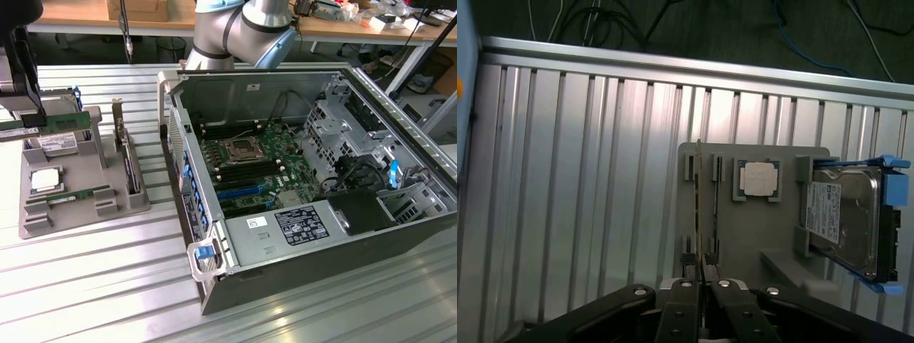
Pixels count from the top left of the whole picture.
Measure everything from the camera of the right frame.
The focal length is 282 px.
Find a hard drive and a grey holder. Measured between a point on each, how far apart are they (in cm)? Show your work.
Hard drive: at (838, 214), depth ≈ 28.7 cm
Grey holder: at (757, 239), depth ≈ 37.9 cm
Difference in the image plane ≈ 7.6 cm
Depth difference = 37.9 − 28.7 = 9.2 cm
Distance = √(difference in the image plane² + depth difference²) = √(7.6² + 9.2²) = 11.9 cm
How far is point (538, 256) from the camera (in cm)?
38.4
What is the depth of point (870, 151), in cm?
39.5
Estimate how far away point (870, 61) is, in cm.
118.3
